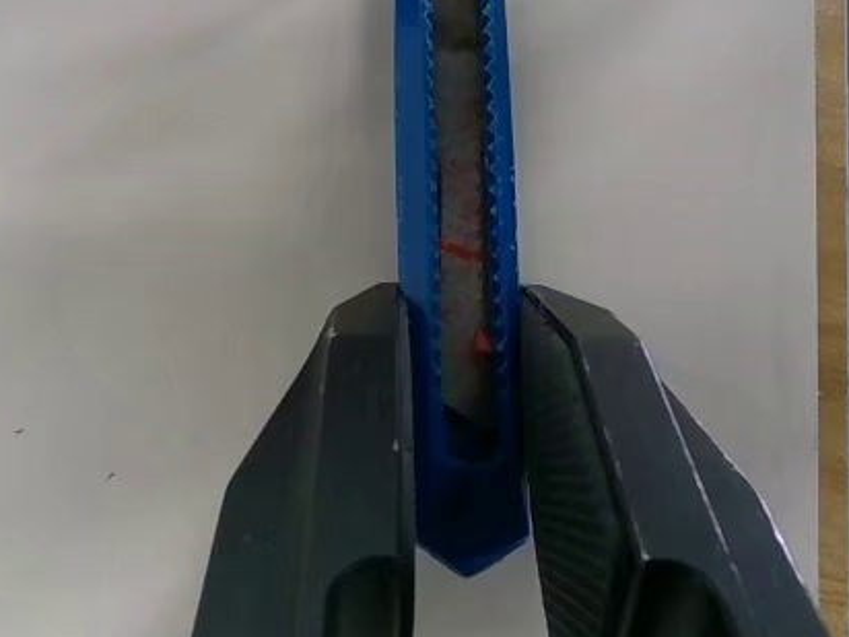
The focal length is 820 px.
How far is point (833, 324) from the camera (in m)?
0.12
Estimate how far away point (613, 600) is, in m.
0.06
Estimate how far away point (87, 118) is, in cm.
10.3
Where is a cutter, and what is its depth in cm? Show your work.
Position in the image: (456, 176)
Endpoints: (395, 171), (513, 167)
Size in the image = √((513 − 395)² + (171 − 167)²) = 118 px
True size ≈ 1.5 cm
Depth = focal length × true size ÷ size in the image = 820 × 1.5 ÷ 118 = 10.4 cm
